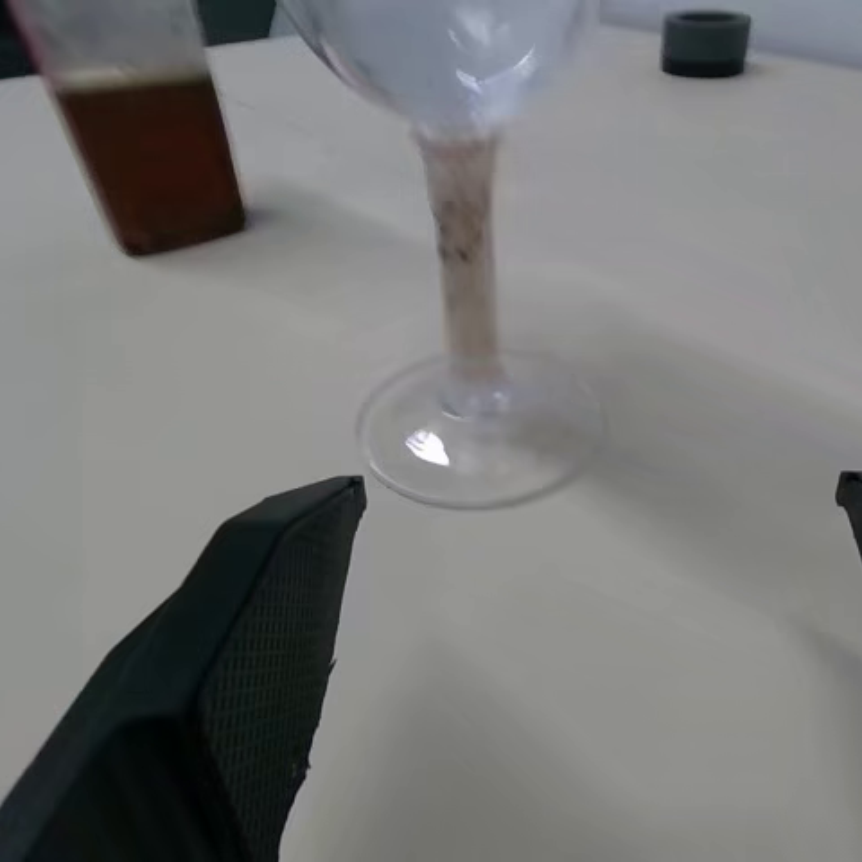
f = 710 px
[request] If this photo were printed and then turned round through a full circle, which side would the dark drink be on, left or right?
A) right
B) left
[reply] B
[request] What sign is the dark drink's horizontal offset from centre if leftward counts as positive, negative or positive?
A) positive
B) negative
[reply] A
